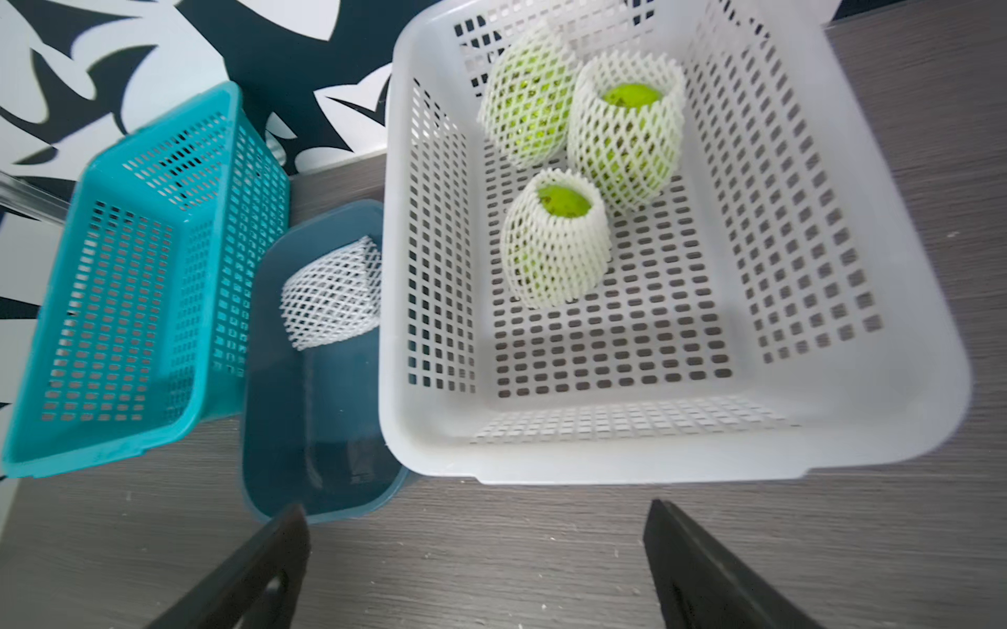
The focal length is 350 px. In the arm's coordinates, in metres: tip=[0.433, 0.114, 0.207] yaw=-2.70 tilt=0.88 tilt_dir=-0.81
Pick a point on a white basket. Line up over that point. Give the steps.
White basket: pixel (757, 350)
Spot straight below the gripper: (550, 492)
Error right in the picture ≈ 0.126 m
Error up in the picture ≈ 0.079 m
Picture right, in the arm's axes = (cos(yaw), sin(yaw)) = (cos(-2.70), sin(-2.70)) = (-0.904, -0.427)
Picture up, in the arm's axes = (-sin(yaw), cos(yaw)) = (0.427, -0.904)
Move = error right × picture right + error up × picture up = 0.126 × (-0.904, -0.427) + 0.079 × (0.427, -0.904) = (-0.080, -0.125) m
Target = tip + move = (0.433, 0.114) + (-0.080, -0.125) = (0.353, -0.011) m
Distance to move = √((-0.080)² + (-0.125)²) = 0.148 m
Lined up before the move (within 0.02 m)? 0.148 ≥ 0.02, so no
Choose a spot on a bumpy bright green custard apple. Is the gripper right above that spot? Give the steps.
Bumpy bright green custard apple: pixel (533, 77)
Spot straight below the gripper: (550, 492)
Error right in the picture ≈ 0.002 m
Error up in the picture ≈ 0.268 m
Picture right, in the arm's axes = (cos(yaw), sin(yaw)) = (cos(-2.70), sin(-2.70)) = (-0.904, -0.427)
Picture up, in the arm's axes = (-sin(yaw), cos(yaw)) = (0.427, -0.904)
Move = error right × picture right + error up × picture up = 0.002 × (-0.904, -0.427) + 0.268 × (0.427, -0.904) = (0.113, -0.243) m
Target = tip + move = (0.433, 0.114) + (0.113, -0.243) = (0.546, -0.129) m
Distance to move = √(0.113² + (-0.243)²) = 0.268 m
Lined up (within 0.02 m)? 0.268 ≥ 0.02, so no
